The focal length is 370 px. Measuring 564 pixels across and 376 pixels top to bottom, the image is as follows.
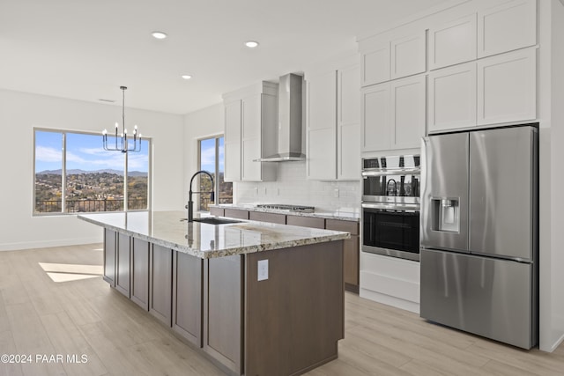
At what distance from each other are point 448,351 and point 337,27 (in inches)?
123

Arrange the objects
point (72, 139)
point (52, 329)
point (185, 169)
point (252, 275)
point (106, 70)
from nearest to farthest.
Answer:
point (252, 275) < point (52, 329) < point (106, 70) < point (72, 139) < point (185, 169)

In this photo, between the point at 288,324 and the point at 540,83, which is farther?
the point at 540,83

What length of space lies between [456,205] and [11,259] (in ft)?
20.6

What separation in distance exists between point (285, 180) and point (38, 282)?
357 centimetres

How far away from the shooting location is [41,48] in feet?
14.7

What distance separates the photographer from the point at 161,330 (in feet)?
10.1

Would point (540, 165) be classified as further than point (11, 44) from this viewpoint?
No

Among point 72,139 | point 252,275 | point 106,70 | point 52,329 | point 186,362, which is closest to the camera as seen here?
point 252,275

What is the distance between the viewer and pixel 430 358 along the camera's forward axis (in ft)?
8.53

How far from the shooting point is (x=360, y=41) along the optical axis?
13.2ft

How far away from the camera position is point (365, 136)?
13.0 feet

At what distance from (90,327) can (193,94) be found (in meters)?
4.54

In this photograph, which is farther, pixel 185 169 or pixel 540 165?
pixel 185 169

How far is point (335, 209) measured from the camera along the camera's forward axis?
5.11 metres

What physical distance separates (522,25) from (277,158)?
3401mm

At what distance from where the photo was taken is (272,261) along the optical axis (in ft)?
7.31

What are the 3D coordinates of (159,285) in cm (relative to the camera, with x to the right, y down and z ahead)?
(-101, 80, 308)

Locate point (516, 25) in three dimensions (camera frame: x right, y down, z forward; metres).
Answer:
(1.79, -1.24, 2.86)

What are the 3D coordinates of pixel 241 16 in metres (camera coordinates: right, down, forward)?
(-0.40, -1.67, 3.63)

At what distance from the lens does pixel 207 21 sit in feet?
12.3

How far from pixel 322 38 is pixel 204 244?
298cm

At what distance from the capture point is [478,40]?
3068mm
